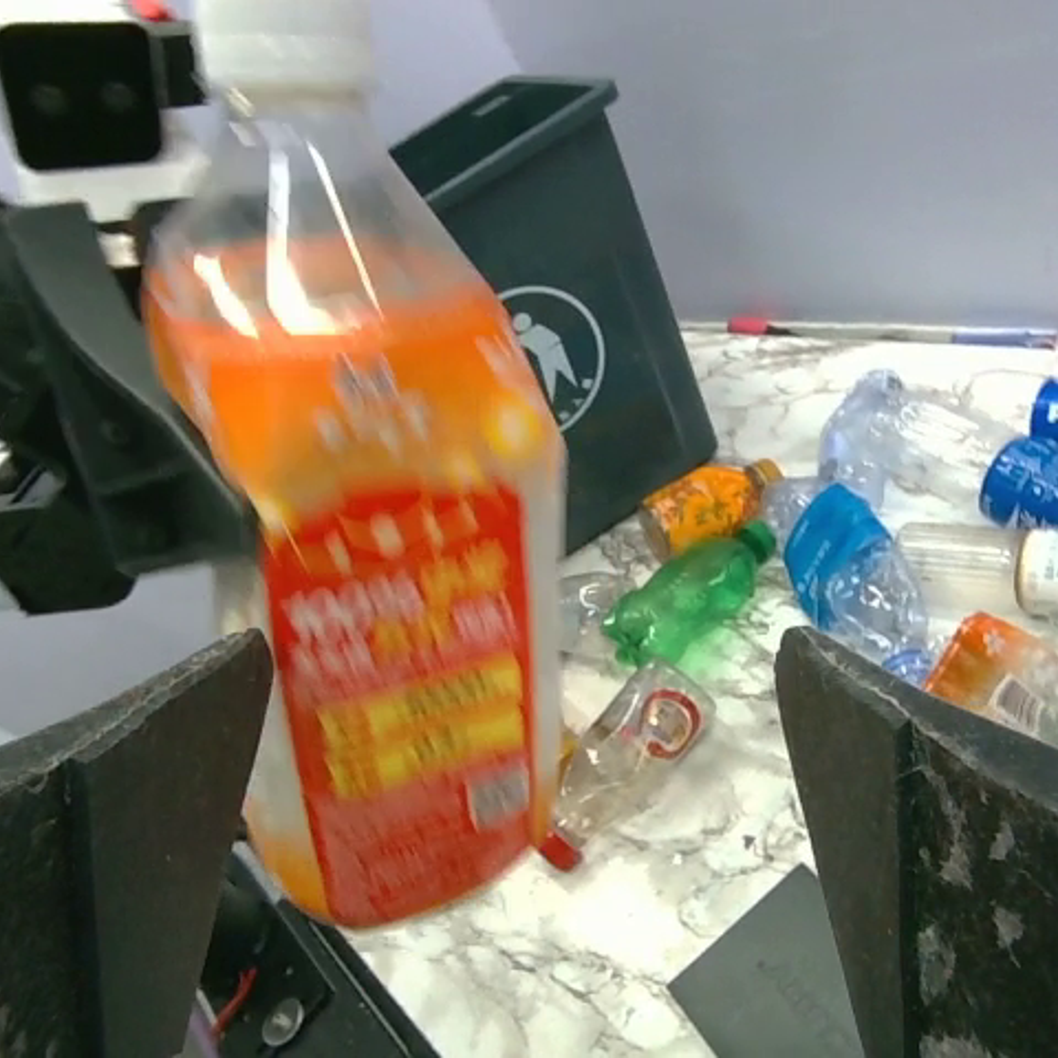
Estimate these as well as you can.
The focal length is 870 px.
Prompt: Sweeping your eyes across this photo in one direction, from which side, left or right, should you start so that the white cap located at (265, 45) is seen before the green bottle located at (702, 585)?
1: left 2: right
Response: 1

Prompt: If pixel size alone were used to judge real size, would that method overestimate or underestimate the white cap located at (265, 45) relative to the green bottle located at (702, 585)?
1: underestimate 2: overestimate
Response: 2

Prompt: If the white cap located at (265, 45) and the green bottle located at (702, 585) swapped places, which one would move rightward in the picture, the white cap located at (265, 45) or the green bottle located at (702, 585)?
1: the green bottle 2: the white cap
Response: 2

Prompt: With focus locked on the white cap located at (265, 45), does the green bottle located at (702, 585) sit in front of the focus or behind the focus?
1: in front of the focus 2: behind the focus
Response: 2

